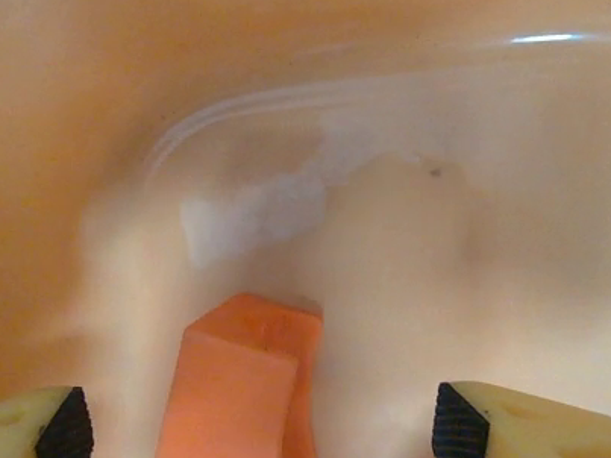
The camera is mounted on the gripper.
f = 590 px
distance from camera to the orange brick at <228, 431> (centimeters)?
10 cm
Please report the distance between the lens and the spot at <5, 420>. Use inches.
3 in
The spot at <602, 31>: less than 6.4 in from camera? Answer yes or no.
Yes
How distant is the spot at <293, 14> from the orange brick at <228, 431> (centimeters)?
7 cm
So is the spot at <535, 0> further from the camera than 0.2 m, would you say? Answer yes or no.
No
